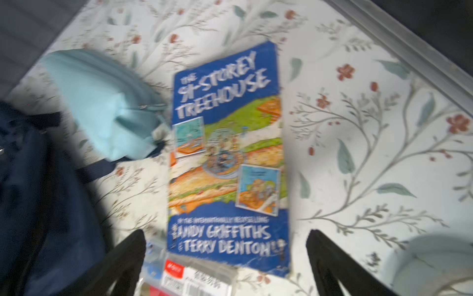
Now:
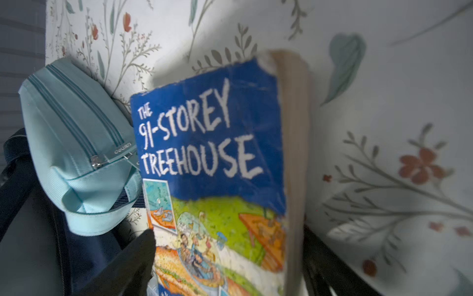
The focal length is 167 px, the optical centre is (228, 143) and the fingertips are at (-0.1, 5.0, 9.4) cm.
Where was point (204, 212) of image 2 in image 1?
[233, 120]
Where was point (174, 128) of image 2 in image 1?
[215, 82]
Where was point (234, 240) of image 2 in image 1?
[253, 124]
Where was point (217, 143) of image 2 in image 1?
[244, 78]
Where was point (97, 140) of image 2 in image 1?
[142, 94]
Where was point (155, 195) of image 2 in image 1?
[185, 132]
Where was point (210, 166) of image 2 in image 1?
[239, 92]
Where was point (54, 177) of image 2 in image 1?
[112, 104]
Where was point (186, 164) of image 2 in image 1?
[222, 98]
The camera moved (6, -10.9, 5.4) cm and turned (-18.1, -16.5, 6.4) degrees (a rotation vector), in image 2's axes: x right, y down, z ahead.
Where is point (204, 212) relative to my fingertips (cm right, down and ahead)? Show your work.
In image 1: (233, 120)
Lens distortion: small
With the camera's turn undone = (233, 120) rotated by (18.1, 16.5, -6.4) degrees = (280, 55)
Shift in y = 55 - 212 = -157 px
Pixels from centre = 55 - 143 = -88 px
Depth = (focal length * move down - pixels from centre * move ahead) / shift = (167 * (-10.9) - (-88) * 5.4) / (-157) = (-1820.3 - (-475.2)) / (-157) = -1345.1 / (-157) = 8.6 cm
Right of the camera: about -1.2 cm
Down from the camera: about 3.3 cm
From the fingertips = (right, down, depth) - fingertips = (-1.2, 3.3, 8.6) - (-0.1, 5.0, 9.4) = (-1.1, -1.7, -0.8) cm
Would the fingertips close on that exact spot? no
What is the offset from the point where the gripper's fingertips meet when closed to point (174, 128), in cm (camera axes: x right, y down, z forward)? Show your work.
In image 1: (215, 82)
Lens distortion: small
With the camera's turn undone = (215, 82) rotated by (18.1, 16.5, -6.4) degrees = (255, 9)
Shift in y = 9 - 128 = -119 px
Pixels from centre = 9 - 143 = -134 px
Depth = (focal length * move down - pixels from centre * move ahead) / shift = (167 * (-10.9) - (-134) * 5.4) / (-119) = (-1820.3 - (-723.6)) / (-119) = -1096.7 / (-119) = 9.2 cm
Right of the camera = (x - centre x) * depth / focal length = (174 - 228) * 9.2 / 167 = -3.0 cm
Down from the camera = (y - centre y) * depth / focal length = (128 - 143) * 9.2 / 167 = -0.8 cm
From the fingertips = (right, down, depth) - fingertips = (-3.0, -0.8, 9.2) - (-0.1, 5.0, 9.4) = (-2.9, -5.8, -0.2) cm
Would the fingertips close on that exact spot? no
